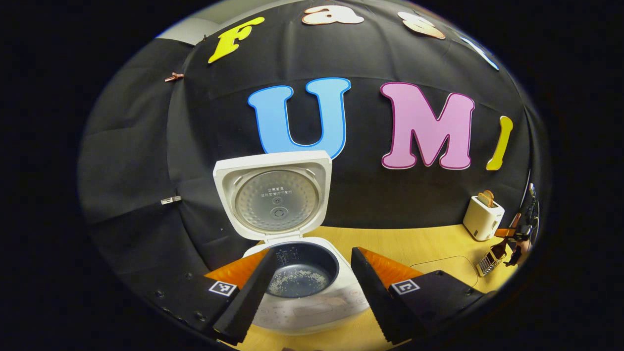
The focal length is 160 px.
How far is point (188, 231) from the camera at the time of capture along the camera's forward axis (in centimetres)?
57.0

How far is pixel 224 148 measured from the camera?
1.829 ft

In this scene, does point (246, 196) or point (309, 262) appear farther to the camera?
point (309, 262)

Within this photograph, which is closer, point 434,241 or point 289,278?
point 289,278

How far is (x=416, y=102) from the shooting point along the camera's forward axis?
0.336 m

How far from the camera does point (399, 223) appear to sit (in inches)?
22.28

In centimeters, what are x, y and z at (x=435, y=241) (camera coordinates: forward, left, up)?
(45.3, -51.1, -30.3)

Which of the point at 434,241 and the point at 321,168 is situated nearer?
the point at 321,168

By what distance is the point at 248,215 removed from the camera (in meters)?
0.332

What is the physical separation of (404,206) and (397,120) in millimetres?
358

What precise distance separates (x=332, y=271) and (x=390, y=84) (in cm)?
58.2

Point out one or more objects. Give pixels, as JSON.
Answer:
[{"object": "white rice cooker", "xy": [313, 300]}]

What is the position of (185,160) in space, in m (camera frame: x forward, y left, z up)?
(0.574, 0.592, 0.085)

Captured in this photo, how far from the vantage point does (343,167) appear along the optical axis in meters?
0.494

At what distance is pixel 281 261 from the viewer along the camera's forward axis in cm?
38.3

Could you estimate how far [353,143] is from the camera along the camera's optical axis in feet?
1.483

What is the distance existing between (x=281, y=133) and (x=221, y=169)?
0.272 m

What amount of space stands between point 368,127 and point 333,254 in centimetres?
39.3
